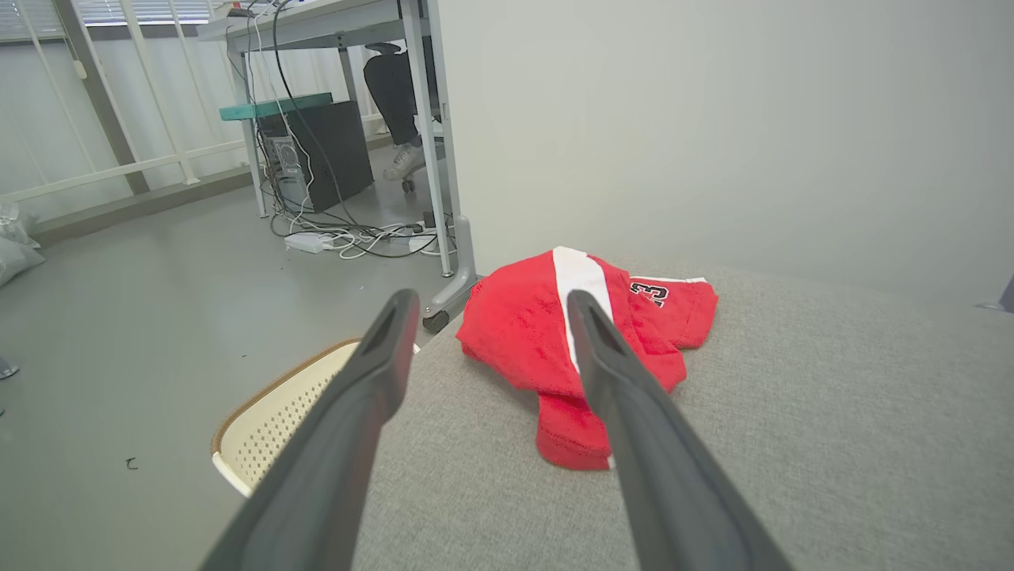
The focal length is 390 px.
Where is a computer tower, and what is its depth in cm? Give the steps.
Position in the image: (333, 120)
Edge pixels: (306, 108), (328, 207)
Apparent span = √((328 - 306)² + (207 - 108)²) = 101 px
Real span ≈ 43.9 cm
Depth = focal length · real span / apparent span = 390 · 43.9 / 101 = 169.5 cm
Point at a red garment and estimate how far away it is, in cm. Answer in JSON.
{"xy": [516, 335], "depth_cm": 28.3}
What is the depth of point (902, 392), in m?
0.241
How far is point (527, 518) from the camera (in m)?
0.207
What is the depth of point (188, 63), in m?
1.991
